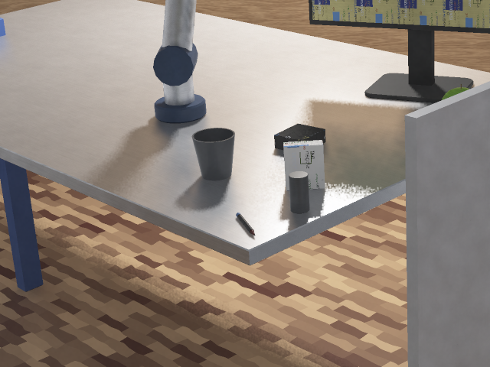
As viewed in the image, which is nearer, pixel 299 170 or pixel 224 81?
pixel 299 170

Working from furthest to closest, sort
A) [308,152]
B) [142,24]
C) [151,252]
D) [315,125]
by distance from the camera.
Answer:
[151,252], [142,24], [315,125], [308,152]

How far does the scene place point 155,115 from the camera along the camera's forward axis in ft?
8.205

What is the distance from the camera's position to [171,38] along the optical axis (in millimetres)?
2421

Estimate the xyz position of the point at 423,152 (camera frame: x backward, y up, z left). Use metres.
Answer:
(-1.494, 0.041, -0.238)

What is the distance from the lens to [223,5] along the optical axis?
187.10 inches

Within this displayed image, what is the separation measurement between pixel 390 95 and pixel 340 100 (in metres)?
0.114

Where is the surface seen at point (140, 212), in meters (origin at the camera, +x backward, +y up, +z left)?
(-2.064, -0.054, 0.193)

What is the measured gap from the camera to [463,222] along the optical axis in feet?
5.243

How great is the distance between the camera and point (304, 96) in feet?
8.492

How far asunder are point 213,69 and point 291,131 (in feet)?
1.993

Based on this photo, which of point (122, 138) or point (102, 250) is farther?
point (102, 250)

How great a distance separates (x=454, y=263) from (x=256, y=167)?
66.6 cm

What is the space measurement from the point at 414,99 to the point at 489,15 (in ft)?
0.796

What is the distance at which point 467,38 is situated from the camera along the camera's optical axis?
180.34 inches

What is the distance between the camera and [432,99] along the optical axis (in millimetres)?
2483

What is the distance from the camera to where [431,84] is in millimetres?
2568
